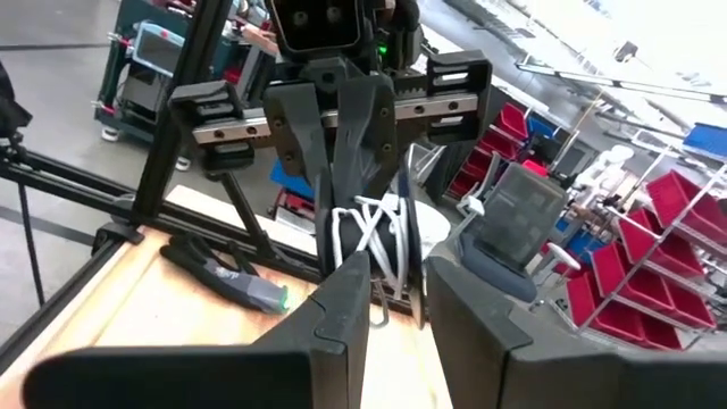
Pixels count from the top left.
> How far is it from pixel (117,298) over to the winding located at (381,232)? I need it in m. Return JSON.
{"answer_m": 0.49}
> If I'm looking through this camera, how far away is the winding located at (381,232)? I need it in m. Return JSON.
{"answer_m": 0.15}
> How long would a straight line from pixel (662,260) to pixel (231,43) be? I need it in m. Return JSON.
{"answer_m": 3.27}
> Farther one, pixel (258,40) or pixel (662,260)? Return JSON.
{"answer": "pixel (662,260)"}
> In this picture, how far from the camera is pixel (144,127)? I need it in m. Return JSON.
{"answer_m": 2.31}
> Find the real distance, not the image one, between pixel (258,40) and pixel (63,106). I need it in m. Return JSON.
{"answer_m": 1.39}
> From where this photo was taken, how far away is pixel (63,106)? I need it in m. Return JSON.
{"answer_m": 2.36}
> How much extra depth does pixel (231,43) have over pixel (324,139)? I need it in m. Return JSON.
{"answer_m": 1.97}
